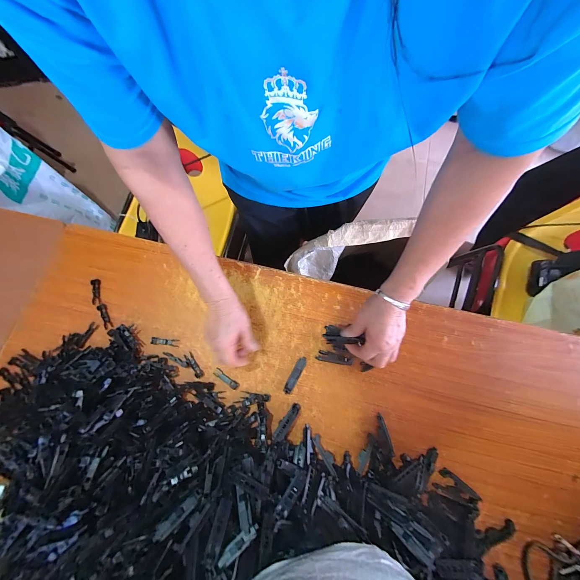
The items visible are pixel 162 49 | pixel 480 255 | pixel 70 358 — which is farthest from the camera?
pixel 480 255

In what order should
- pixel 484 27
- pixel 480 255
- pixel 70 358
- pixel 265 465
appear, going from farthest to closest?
pixel 480 255
pixel 70 358
pixel 265 465
pixel 484 27

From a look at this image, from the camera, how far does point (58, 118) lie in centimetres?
149.9

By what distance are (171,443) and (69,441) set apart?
143 millimetres

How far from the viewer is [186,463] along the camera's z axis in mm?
407

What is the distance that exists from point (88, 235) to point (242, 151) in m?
0.498

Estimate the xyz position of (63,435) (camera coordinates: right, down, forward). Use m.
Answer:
(-0.340, 0.219, 0.381)

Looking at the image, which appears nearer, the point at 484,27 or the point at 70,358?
the point at 484,27

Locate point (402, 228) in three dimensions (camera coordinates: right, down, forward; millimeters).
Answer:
(257, -141, 578)

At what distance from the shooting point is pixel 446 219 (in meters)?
0.319

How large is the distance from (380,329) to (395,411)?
22.0cm

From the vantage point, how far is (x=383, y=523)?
394 millimetres

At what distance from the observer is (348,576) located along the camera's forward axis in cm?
28.8

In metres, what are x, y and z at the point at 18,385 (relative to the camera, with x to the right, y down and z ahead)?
(-0.518, 0.183, 0.482)

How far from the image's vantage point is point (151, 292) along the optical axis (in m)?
0.541

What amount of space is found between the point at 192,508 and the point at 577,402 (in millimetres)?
727

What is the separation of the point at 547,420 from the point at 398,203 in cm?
108.7

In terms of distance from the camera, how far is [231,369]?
0.505 metres

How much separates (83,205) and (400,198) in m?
1.434

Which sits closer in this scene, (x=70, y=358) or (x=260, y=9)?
(x=260, y=9)

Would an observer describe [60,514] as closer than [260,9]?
No

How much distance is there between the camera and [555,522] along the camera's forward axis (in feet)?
1.476

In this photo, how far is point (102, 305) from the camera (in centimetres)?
52.7
